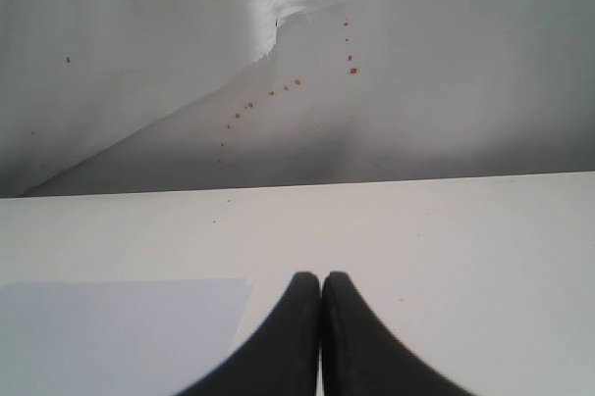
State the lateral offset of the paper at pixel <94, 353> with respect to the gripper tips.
0.208 m to the left.

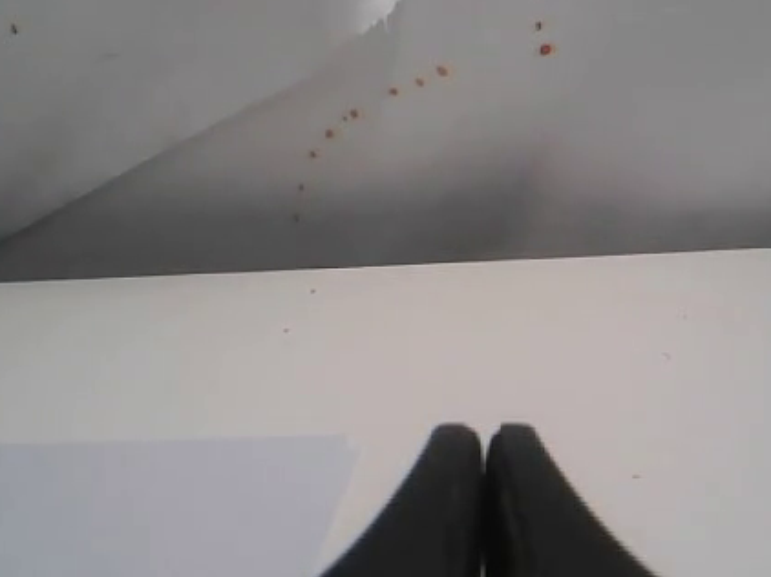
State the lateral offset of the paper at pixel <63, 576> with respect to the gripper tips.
0.208 m to the left.

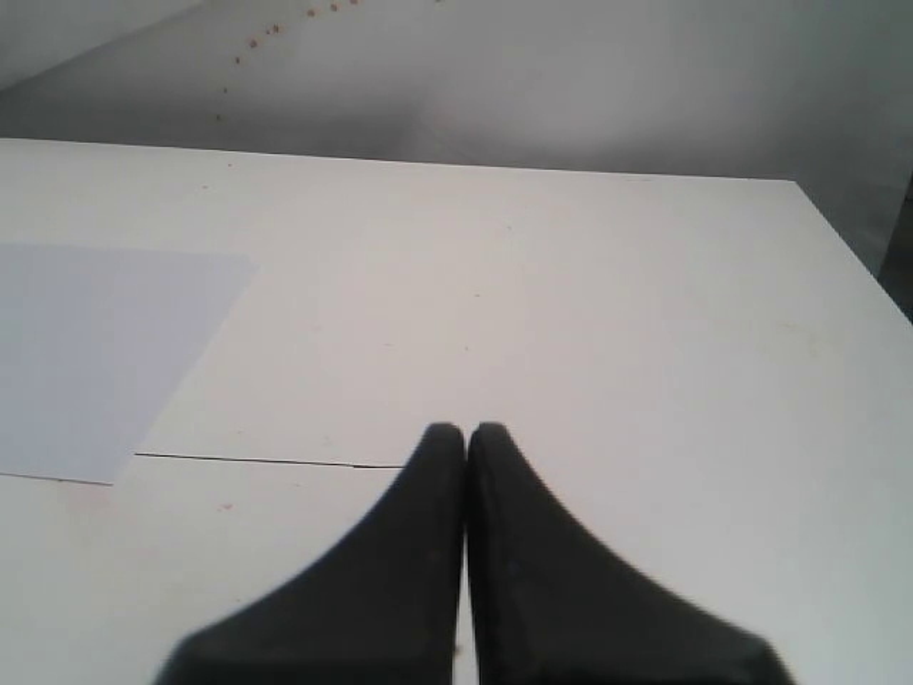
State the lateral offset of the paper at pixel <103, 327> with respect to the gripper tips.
0.215 m to the left.

